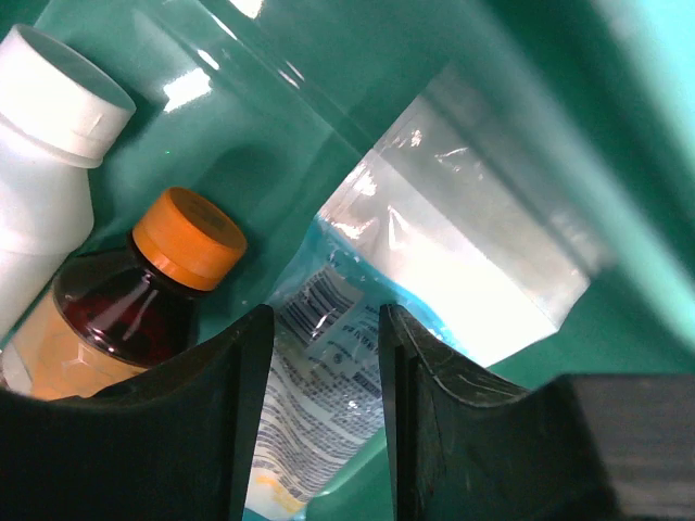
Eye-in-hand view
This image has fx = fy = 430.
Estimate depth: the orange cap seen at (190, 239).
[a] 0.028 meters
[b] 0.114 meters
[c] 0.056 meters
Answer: b
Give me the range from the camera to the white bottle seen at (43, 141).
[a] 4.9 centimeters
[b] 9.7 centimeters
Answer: b
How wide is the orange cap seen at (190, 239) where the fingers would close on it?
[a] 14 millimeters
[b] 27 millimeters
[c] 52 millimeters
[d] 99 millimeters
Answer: b
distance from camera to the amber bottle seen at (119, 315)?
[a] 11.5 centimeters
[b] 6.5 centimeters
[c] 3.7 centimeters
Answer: a
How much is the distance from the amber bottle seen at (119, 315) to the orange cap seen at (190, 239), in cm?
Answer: 2.8 centimeters.
